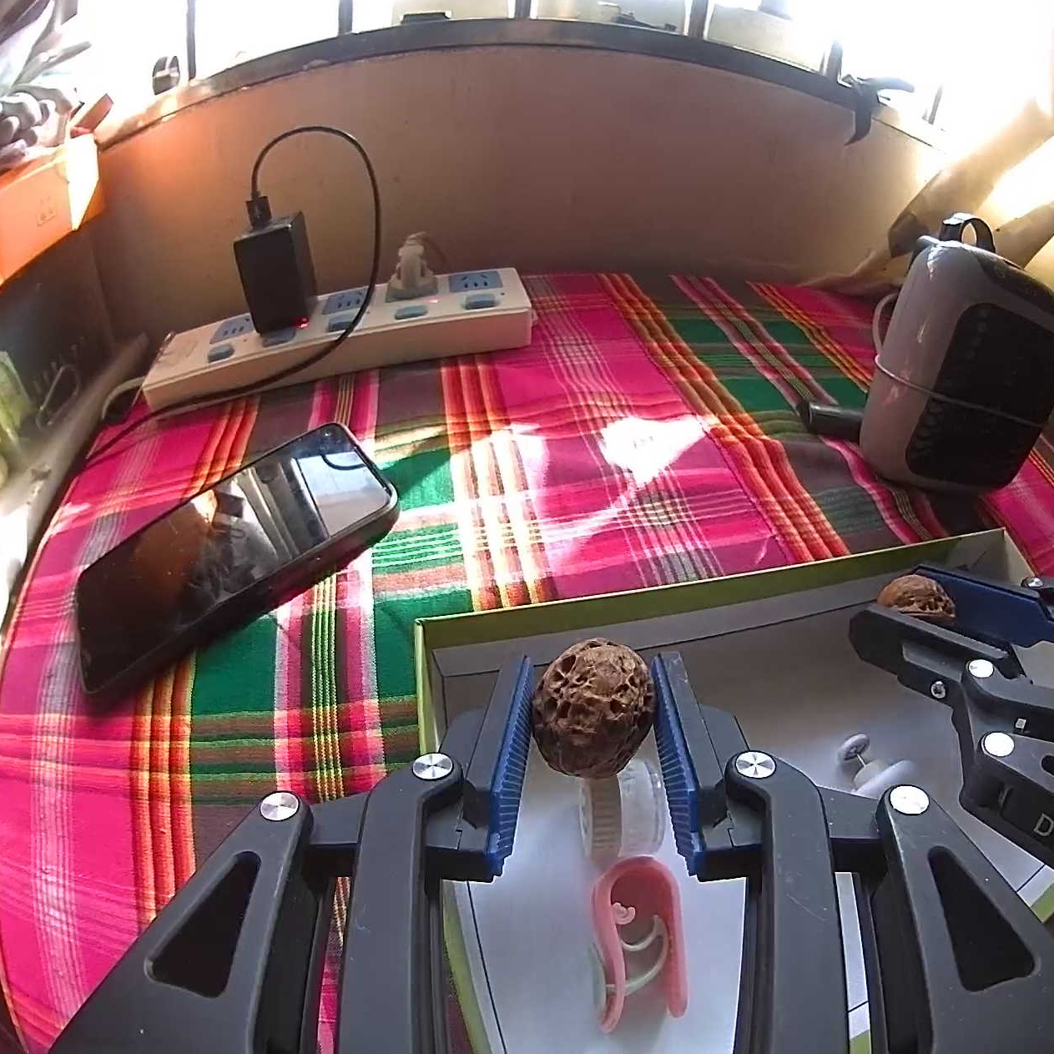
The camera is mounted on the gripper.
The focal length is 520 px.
> Which of these is closer to the viewer: the phone at (272, 528) or the rough brown walnut at (592, 708)?
the rough brown walnut
> Can the hand, opened 4 cm, get around the rough brown walnut at (592, 708)?
yes
> Which of these is closer to the viewer: the pink tape dispenser or the power strip?
the pink tape dispenser
> Let me check the distance from the power strip at (476, 310) to the rough brown walnut at (592, 708).
24.5 cm
